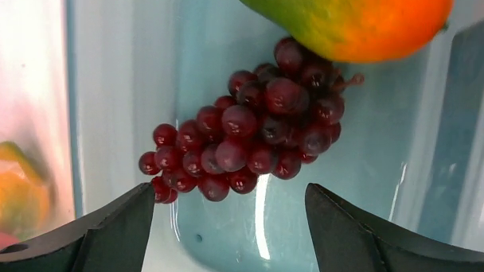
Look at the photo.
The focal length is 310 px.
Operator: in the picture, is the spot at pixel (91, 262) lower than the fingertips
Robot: yes
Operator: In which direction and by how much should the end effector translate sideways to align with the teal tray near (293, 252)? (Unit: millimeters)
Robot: right 51 millimeters
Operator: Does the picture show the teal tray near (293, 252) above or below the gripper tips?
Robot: below
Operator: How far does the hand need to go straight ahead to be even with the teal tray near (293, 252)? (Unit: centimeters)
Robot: 1.8 centimeters
